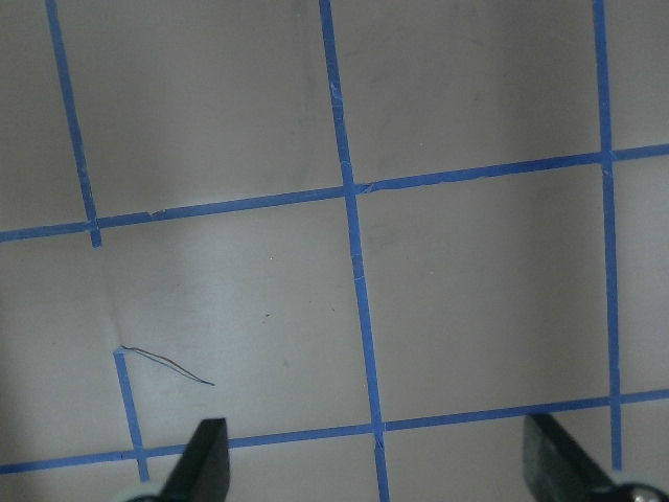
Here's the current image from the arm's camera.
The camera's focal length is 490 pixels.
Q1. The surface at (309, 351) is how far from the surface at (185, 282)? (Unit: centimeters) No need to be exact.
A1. 14 centimetres.

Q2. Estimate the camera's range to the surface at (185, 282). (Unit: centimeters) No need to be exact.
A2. 47 centimetres.

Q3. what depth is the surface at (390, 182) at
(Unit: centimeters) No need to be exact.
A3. 45 centimetres.

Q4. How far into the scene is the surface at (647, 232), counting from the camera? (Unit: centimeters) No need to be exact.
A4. 46 centimetres.

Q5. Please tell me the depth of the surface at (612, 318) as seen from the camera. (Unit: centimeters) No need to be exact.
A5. 47 centimetres.

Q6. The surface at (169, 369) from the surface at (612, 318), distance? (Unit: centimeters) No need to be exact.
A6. 44 centimetres.

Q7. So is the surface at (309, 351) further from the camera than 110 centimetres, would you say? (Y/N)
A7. N.

